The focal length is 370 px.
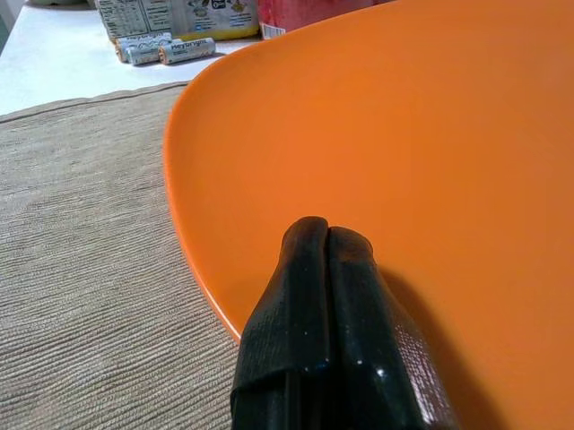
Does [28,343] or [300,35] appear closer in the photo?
[28,343]

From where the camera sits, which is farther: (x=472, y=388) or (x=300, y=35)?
(x=300, y=35)

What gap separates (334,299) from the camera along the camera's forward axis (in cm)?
6.8

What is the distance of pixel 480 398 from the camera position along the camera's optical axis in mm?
81

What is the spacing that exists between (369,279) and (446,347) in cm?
3.6

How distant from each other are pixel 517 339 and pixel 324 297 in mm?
59

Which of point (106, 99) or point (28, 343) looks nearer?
point (28, 343)

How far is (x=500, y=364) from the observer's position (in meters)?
0.09

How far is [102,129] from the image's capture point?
0.18 metres

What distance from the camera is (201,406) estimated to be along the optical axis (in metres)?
0.08

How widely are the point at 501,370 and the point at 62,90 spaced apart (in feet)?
0.91

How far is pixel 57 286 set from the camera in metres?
0.11

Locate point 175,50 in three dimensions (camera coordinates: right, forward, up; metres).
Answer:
(-0.086, 0.275, 0.126)

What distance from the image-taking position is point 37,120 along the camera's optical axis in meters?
0.20

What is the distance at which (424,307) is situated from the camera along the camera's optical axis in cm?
9.7

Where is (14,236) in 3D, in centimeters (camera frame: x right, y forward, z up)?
(-9.6, 12.7, -0.7)

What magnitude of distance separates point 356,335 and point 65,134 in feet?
0.61

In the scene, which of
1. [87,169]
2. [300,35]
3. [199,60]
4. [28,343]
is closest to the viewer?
[28,343]

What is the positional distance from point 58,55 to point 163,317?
0.29 metres

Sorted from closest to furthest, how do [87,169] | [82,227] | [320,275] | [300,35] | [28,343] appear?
[320,275]
[28,343]
[82,227]
[87,169]
[300,35]

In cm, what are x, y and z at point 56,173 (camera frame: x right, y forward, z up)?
(-10.0, 15.6, 1.8)

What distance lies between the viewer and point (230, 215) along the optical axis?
0.12 meters

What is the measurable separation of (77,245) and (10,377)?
4.5 cm
